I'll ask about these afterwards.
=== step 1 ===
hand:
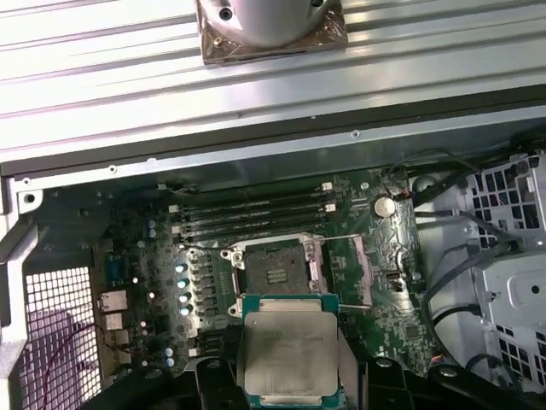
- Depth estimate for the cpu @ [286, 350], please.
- 15.4 centimeters
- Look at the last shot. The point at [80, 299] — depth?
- 27.9 centimeters
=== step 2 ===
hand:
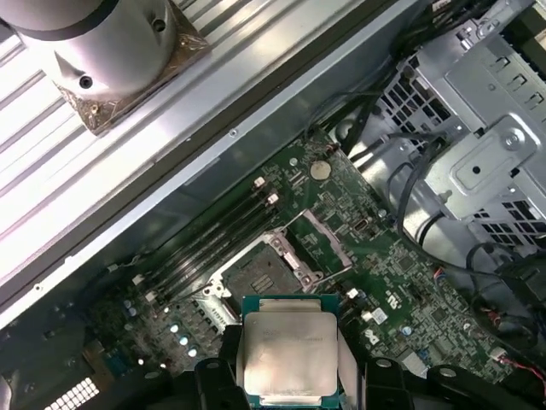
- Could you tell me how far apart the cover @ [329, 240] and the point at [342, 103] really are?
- 14.2 centimeters
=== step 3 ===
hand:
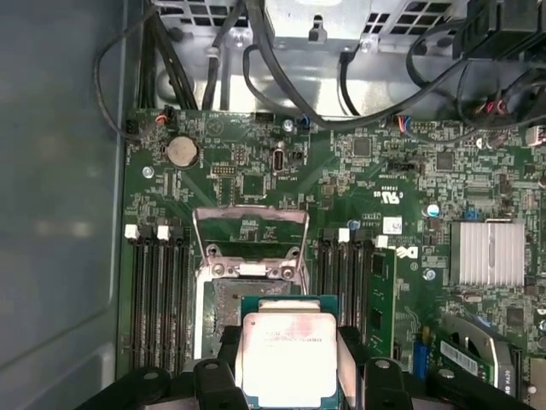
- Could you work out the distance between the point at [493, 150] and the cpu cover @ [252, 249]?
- 18.2 centimeters
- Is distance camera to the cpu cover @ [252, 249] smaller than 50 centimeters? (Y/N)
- Y
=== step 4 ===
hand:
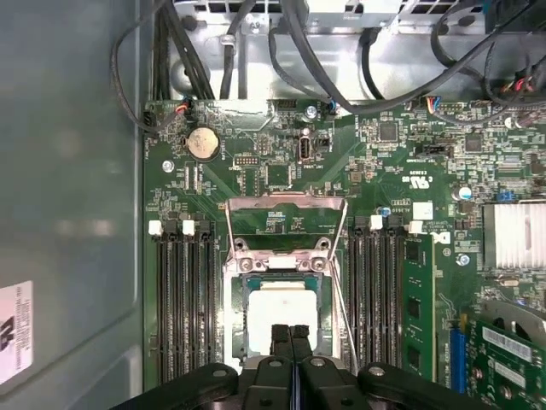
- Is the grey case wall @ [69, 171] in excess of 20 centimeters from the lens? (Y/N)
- N
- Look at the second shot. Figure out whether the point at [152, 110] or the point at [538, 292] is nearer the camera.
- The point at [538, 292]
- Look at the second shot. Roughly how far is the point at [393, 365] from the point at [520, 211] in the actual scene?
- 23.4 centimeters
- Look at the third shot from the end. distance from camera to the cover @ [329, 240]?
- 33.2 centimeters
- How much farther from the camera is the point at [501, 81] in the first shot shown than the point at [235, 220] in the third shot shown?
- 12.7 centimeters
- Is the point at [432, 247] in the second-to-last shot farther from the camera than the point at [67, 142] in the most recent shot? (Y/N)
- Y
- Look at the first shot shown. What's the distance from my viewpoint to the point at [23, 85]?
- 36.8 centimeters
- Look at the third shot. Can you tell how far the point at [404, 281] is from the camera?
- 23.1 centimeters
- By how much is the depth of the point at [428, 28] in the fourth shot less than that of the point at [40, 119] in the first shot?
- 11.9 centimeters
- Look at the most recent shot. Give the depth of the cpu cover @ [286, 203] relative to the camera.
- 22.2 centimeters
